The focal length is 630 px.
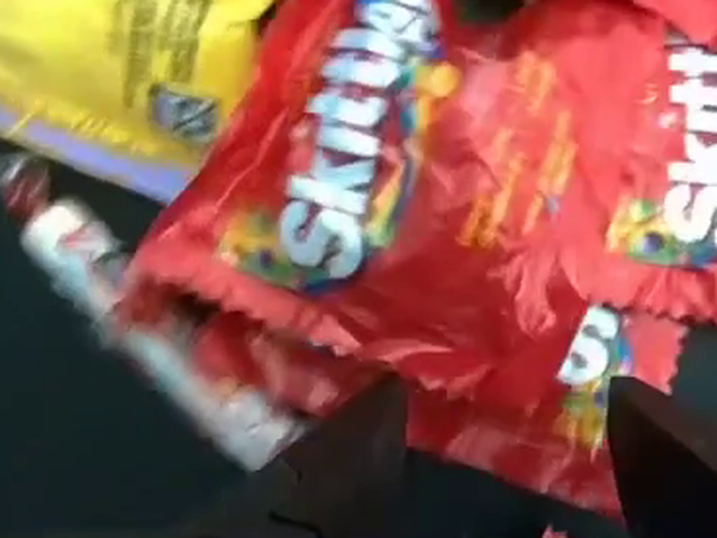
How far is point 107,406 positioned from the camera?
130 millimetres

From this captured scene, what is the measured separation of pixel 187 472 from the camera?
12.6 cm

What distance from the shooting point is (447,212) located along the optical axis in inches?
4.01

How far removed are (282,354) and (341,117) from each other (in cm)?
4.2

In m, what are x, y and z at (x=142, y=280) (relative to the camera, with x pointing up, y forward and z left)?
(-0.002, 0.118, 0.037)

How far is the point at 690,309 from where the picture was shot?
0.10 meters

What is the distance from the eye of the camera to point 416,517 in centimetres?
11.8

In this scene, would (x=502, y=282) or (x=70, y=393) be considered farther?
(x=70, y=393)

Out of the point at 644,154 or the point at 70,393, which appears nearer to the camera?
the point at 644,154

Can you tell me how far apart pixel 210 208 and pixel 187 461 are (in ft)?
0.17

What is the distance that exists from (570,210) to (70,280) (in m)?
0.09

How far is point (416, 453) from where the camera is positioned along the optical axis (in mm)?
119

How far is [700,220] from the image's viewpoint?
10.5 centimetres

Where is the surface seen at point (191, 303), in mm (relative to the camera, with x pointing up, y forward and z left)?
(-6, 119, 29)

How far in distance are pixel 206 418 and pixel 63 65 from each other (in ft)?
0.23

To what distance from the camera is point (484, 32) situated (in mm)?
114

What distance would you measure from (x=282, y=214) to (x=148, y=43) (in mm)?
44

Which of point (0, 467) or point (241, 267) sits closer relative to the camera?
point (241, 267)

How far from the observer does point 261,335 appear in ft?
0.37

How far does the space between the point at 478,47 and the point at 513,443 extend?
0.228ft

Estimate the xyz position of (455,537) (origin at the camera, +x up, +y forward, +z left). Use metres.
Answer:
(-0.051, 0.116, -0.018)
